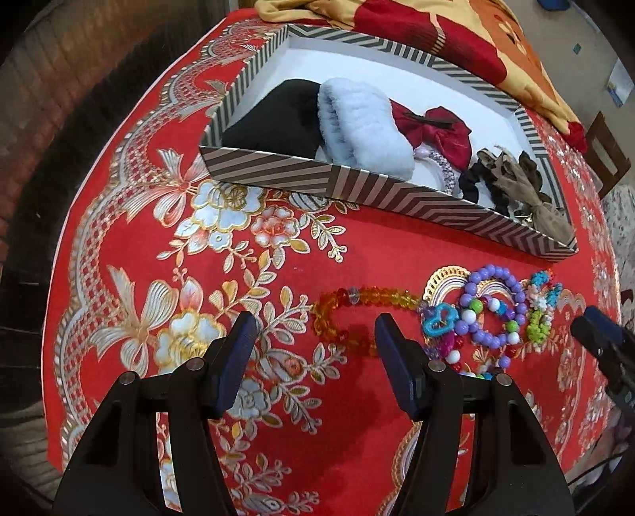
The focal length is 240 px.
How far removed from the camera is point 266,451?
0.108 metres

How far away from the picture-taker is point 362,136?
125mm

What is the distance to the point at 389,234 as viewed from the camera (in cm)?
15.2

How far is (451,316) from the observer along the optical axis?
0.129 meters

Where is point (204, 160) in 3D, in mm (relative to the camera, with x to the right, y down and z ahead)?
(-65, -60, 128)

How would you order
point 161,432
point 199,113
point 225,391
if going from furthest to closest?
point 199,113, point 161,432, point 225,391

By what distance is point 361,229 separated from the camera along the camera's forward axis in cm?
15.1

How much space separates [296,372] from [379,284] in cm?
6.9

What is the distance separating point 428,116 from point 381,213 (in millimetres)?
126

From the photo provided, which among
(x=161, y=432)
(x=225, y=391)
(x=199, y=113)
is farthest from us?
(x=199, y=113)

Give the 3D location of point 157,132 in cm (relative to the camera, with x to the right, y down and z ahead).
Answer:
(-14.2, -11.5, 16.6)

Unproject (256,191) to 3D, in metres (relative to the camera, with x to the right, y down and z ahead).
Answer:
(-0.038, -0.045, 0.153)

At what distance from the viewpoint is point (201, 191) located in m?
0.151

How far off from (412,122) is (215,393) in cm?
21.4

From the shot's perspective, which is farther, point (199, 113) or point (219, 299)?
point (199, 113)

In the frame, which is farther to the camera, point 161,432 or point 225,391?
point 161,432

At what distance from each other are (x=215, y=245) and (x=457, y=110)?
0.284 metres

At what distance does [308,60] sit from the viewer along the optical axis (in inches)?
8.13

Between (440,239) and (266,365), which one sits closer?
(266,365)

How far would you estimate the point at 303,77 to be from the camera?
0.636 feet

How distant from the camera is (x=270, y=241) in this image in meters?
0.144

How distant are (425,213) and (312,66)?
0.656 feet

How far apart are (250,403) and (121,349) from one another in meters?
0.093
